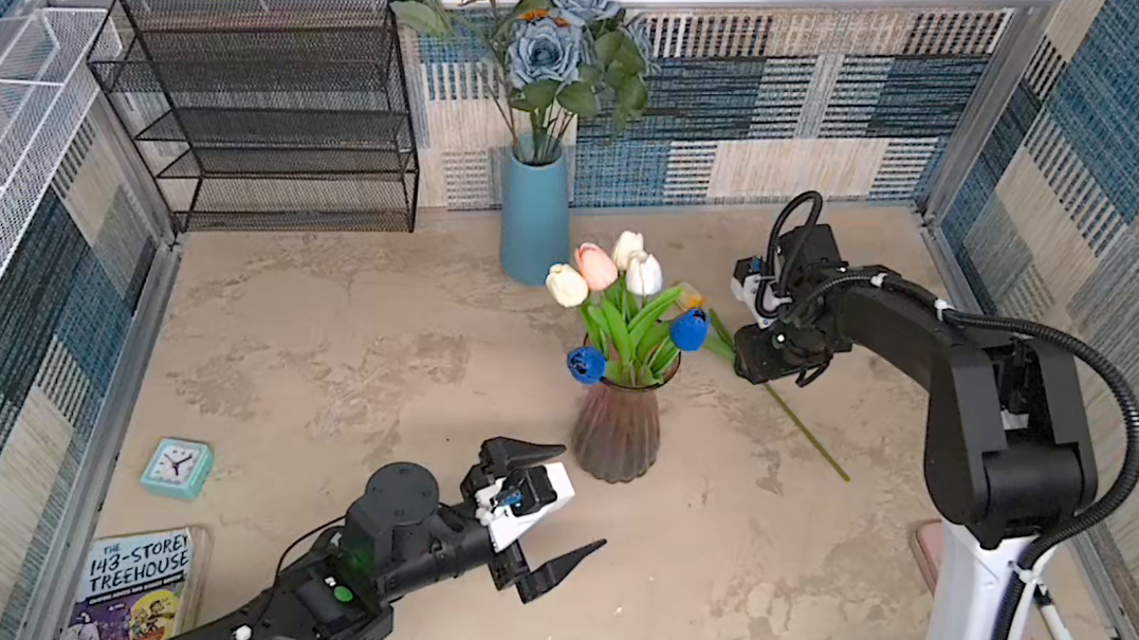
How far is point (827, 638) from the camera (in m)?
0.84
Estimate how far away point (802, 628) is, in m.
0.85
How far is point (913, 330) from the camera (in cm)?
65.2
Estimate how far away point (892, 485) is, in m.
0.95
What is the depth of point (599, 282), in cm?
76.7
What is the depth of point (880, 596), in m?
0.87
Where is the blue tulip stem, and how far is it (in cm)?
(588, 365), 71.4 cm
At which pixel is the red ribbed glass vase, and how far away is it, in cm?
(618, 432), 98.6 cm
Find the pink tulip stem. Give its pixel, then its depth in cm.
(598, 264), 77.1 cm
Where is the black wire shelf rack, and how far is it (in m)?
(253, 110), 1.130 m
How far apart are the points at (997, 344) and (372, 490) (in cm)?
47.8
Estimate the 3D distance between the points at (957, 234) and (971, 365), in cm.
78.1
